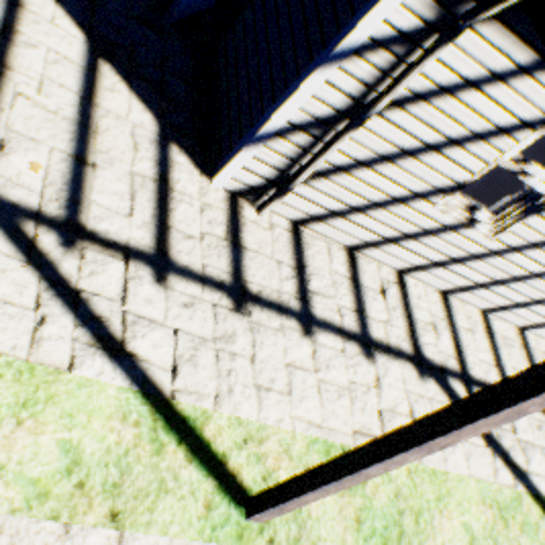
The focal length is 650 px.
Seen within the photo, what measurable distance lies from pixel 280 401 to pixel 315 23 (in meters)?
3.24

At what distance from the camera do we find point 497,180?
7186mm

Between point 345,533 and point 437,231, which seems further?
point 437,231

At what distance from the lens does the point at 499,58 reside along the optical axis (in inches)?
218

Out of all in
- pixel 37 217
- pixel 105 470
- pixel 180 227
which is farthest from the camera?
pixel 180 227

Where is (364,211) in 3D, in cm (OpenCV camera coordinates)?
(93, -61, 691)

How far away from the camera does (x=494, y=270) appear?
7.95 metres

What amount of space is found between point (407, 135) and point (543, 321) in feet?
13.8

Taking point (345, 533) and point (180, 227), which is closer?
point (345, 533)

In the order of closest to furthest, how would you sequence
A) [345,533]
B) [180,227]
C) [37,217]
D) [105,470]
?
[105,470] < [37,217] < [345,533] < [180,227]

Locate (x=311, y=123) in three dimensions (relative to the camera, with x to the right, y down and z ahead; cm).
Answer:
(32, -130, 591)

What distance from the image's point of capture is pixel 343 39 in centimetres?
526

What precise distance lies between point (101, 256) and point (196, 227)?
3.75 ft

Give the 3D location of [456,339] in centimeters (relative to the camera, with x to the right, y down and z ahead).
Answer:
(215, 82, 786)

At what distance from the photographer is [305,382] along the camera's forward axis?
580 cm

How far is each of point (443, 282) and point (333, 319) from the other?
7.02 ft

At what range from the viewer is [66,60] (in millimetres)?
6006

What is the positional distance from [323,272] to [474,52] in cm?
250

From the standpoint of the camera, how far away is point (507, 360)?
8406 millimetres

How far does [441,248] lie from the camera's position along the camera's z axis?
24.7 feet

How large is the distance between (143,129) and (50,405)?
3.04 metres

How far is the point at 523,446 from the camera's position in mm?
7594

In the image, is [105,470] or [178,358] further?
[178,358]
